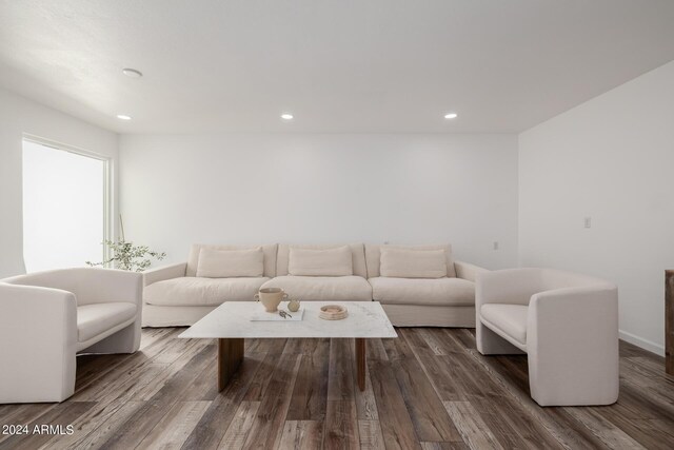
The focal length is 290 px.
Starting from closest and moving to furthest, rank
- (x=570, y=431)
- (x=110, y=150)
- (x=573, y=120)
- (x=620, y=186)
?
1. (x=570, y=431)
2. (x=620, y=186)
3. (x=573, y=120)
4. (x=110, y=150)

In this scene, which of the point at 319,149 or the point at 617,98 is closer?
the point at 617,98

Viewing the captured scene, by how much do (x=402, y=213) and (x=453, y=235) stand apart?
77cm

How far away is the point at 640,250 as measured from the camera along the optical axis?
2545 millimetres

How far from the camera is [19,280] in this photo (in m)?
1.99

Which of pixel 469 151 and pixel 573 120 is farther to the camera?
pixel 469 151

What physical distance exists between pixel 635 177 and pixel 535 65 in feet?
4.57

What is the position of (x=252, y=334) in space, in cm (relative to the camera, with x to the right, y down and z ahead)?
(-51, 66, 177)

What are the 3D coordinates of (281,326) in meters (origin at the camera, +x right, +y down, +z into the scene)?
(-0.36, 0.67, 1.92)

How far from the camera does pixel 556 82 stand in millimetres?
2578

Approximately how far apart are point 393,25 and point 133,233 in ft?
13.5

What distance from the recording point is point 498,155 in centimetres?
407

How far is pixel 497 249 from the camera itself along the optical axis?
161 inches

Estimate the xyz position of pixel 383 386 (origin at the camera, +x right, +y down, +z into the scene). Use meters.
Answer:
(0.31, 1.07, 1.94)

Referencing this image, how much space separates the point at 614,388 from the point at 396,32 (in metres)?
2.55

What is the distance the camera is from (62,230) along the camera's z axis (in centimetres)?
342

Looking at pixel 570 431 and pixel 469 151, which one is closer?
pixel 570 431

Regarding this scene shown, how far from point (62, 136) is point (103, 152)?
1.78 ft

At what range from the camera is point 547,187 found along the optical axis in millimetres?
3564

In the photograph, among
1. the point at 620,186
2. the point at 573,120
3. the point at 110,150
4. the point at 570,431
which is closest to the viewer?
the point at 570,431

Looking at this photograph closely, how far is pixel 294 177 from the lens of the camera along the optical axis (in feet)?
13.3

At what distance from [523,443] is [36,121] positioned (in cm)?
480

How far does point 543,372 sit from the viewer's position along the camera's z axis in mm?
1728
